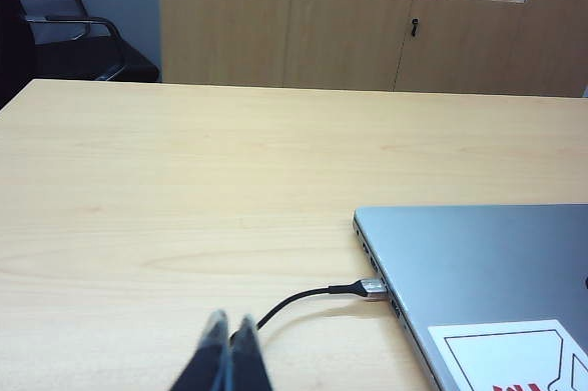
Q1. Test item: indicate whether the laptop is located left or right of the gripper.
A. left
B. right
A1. B

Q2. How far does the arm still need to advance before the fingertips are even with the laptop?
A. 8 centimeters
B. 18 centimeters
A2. B

